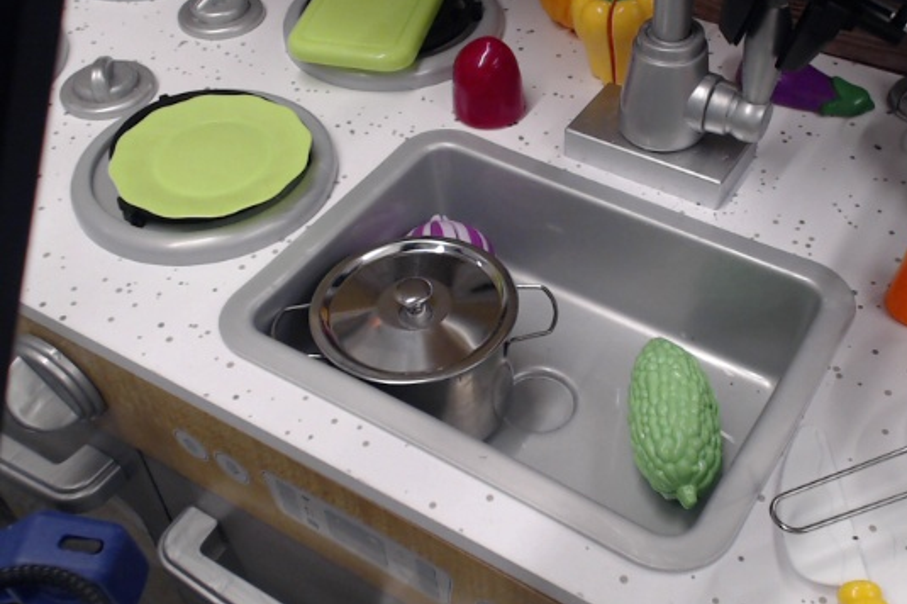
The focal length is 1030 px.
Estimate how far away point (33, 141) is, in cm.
14.9
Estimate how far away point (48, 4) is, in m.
0.141
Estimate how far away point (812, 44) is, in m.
0.455
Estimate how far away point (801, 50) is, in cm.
46.1
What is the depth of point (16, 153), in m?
0.148
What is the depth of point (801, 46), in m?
0.459
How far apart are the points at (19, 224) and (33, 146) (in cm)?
1.3
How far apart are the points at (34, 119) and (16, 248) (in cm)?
2.1
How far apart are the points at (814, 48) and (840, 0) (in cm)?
2.7
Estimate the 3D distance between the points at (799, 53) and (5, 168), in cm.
37.9
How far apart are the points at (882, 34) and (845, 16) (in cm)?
2.3
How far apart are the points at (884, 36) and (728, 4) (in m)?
0.069
